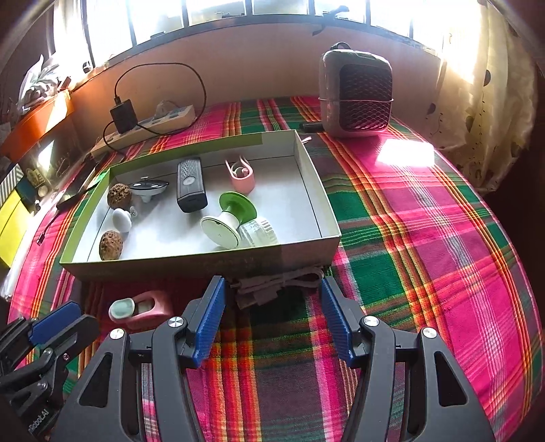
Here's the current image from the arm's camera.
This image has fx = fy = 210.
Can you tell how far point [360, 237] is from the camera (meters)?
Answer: 0.161 m
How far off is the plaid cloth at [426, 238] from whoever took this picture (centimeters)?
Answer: 15.4 cm
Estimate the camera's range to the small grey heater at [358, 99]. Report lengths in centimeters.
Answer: 21.7 cm
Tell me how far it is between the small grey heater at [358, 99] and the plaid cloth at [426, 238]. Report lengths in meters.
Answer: 0.190 m
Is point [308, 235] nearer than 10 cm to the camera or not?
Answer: no
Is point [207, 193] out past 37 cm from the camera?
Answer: no
